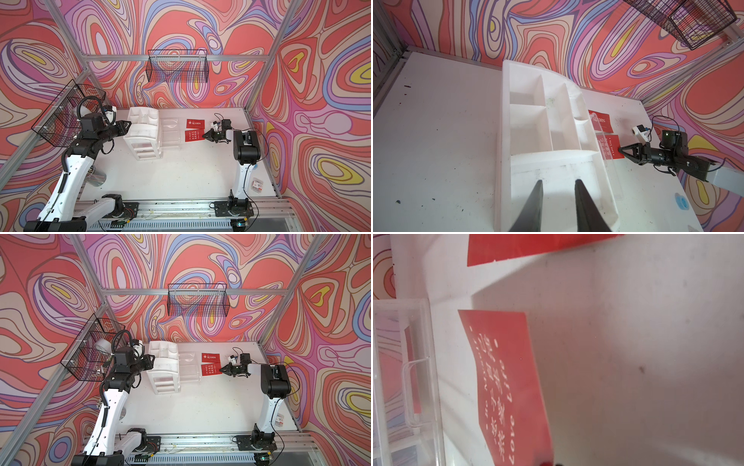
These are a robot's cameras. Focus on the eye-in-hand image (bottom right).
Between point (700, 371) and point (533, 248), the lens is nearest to point (700, 371).
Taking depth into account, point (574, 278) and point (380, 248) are 822 millimeters apart.
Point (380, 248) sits 688 millimeters from the camera.
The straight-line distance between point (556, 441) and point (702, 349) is 84 millimeters.
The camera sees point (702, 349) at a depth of 69 millimeters.
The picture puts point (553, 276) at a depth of 115 millimeters.
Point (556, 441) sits 129 millimeters from the camera.
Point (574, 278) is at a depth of 104 millimeters.
